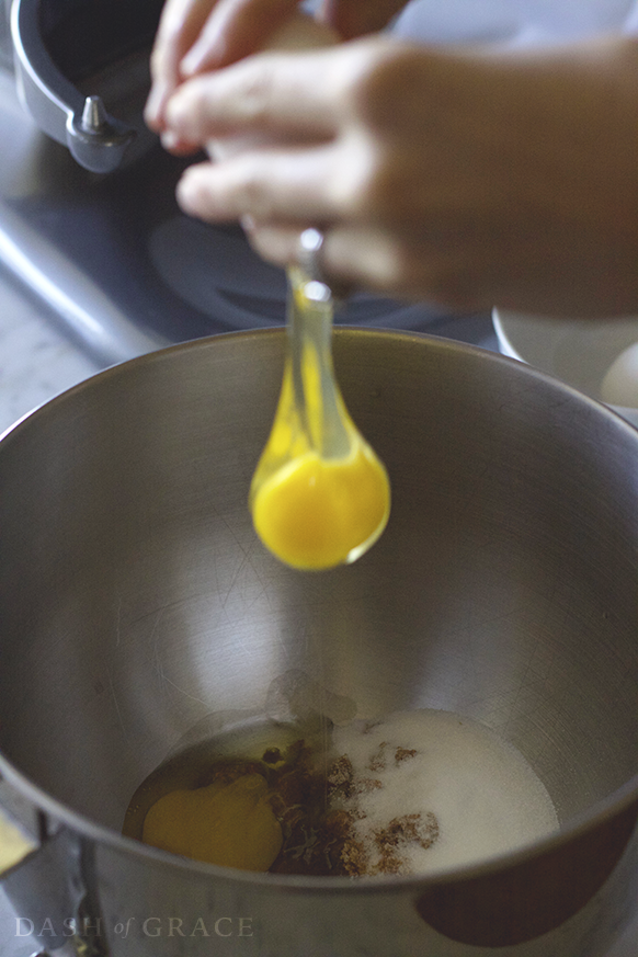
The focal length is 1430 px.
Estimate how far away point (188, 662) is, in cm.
54.9
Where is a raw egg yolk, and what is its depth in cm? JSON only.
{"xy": [218, 824], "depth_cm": 49.7}
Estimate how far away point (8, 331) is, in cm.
66.6
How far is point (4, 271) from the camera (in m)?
0.688
